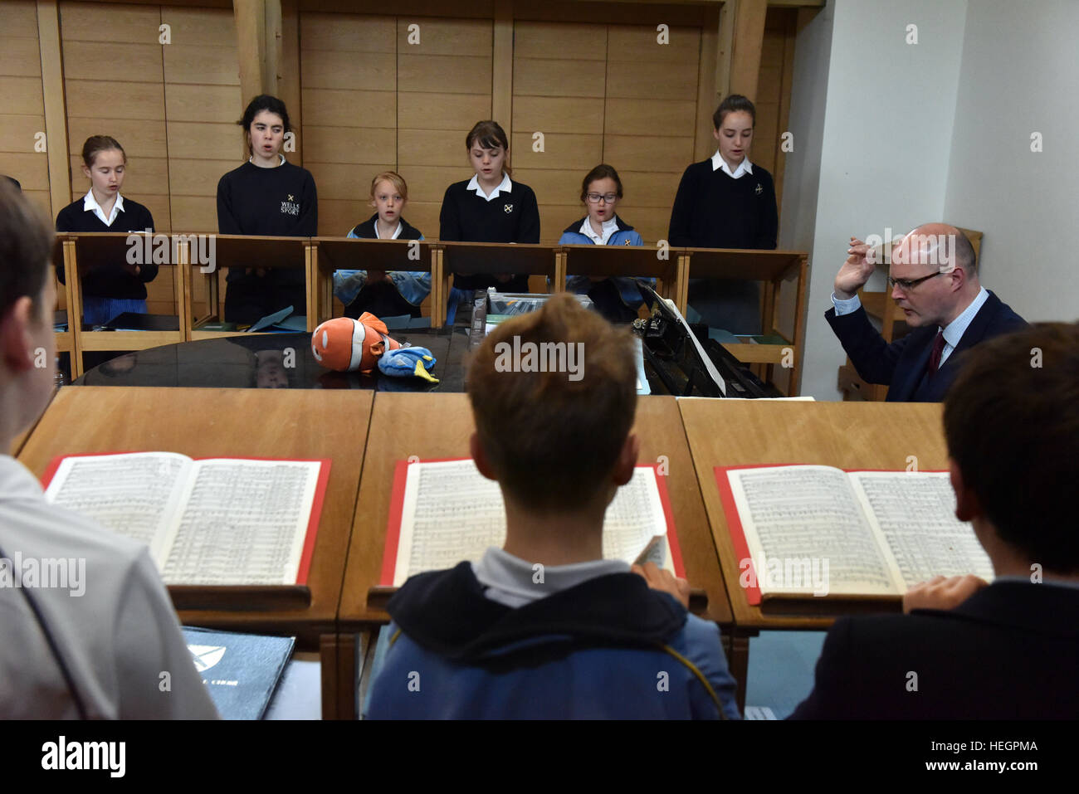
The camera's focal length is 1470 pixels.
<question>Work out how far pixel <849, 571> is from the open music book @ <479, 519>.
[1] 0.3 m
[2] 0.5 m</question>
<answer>[2] 0.5 m</answer>
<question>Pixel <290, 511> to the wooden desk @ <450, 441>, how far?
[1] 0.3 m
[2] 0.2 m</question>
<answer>[1] 0.3 m</answer>
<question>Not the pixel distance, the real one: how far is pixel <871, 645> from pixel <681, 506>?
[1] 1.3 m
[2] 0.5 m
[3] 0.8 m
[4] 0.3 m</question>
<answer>[2] 0.5 m</answer>
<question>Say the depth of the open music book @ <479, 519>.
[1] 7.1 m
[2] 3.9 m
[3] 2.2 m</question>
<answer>[3] 2.2 m</answer>
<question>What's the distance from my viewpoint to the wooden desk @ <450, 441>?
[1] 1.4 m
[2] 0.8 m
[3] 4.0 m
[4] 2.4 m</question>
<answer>[4] 2.4 m</answer>
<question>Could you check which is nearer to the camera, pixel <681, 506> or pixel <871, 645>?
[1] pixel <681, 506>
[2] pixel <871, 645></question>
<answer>[2] pixel <871, 645></answer>
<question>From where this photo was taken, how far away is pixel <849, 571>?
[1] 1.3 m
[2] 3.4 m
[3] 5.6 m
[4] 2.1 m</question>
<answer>[4] 2.1 m</answer>
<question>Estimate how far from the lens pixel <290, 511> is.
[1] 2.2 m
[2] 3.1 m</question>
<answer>[1] 2.2 m</answer>
